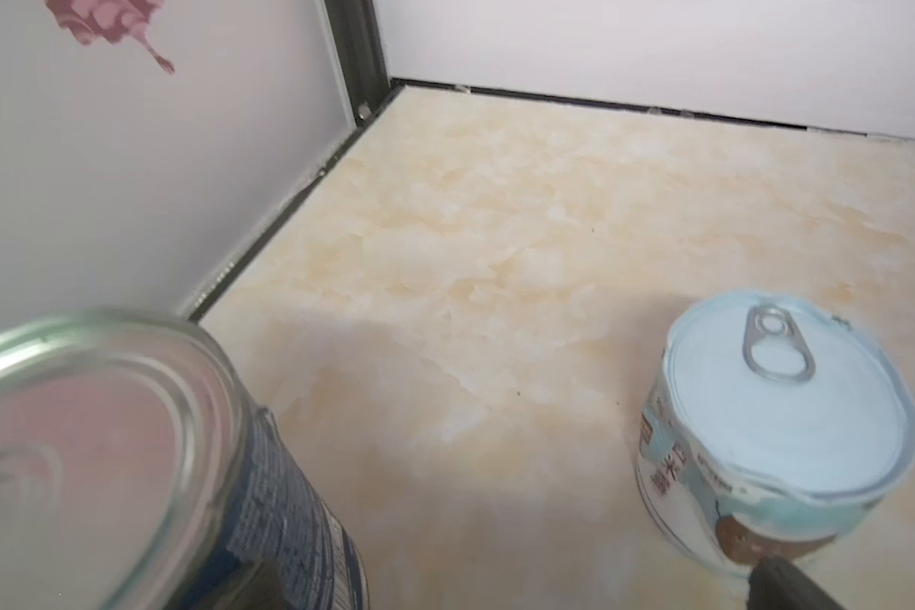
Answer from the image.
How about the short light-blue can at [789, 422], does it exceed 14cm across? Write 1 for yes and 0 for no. 0
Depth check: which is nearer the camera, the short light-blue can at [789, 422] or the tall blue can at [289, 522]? The tall blue can
